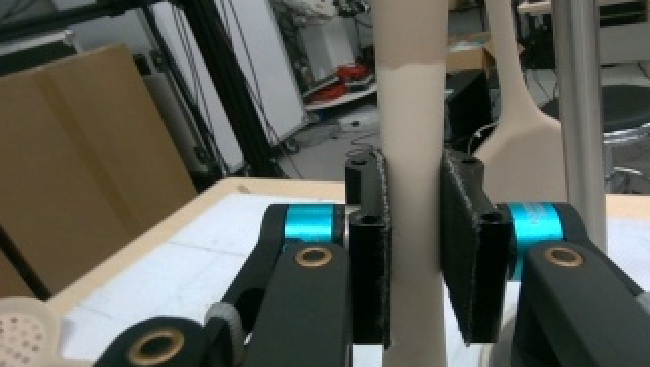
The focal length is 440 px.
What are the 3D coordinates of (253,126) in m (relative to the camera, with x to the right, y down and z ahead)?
(-0.247, -0.204, 1.568)

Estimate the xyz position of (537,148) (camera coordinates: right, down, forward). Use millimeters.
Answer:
(121, -20, 238)

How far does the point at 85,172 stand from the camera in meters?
1.847

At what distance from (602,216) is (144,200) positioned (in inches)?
79.82

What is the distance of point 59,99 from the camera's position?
5.845 feet

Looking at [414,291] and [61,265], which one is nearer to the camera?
[414,291]

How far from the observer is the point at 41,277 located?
178.5 cm

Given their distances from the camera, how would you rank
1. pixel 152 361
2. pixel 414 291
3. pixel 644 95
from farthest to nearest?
pixel 644 95, pixel 414 291, pixel 152 361

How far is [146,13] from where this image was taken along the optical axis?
1344 millimetres

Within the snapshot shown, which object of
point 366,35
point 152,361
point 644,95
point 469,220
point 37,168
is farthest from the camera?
point 366,35

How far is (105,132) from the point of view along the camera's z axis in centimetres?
189.4

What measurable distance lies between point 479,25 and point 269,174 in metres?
1.917

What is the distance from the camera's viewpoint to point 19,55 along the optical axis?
6.183 feet

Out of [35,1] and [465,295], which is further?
[35,1]

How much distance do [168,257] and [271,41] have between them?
2.120 metres

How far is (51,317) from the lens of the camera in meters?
0.510

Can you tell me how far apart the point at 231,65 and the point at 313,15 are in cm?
144.8

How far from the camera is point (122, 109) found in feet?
6.391

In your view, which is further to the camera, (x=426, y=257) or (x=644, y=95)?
(x=644, y=95)

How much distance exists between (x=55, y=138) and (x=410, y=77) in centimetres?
199.2

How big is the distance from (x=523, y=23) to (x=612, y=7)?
1309 mm

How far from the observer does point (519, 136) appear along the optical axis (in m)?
0.235

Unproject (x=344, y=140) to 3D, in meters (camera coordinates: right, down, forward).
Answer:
(0.117, -0.253, 2.544)
